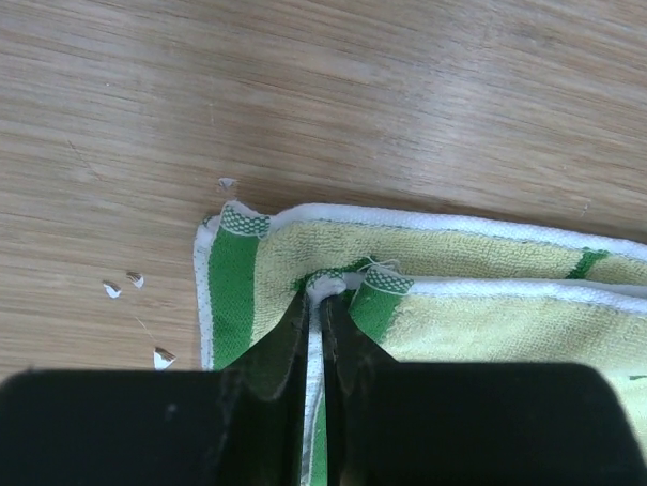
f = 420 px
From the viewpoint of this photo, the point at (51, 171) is 12 cm away.
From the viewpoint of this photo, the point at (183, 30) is 10 cm away.
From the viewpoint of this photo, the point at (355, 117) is 11 cm away.
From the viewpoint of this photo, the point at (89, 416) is 3 cm away.
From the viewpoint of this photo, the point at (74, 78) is 10 cm away.
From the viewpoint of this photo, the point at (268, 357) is 9 cm away.
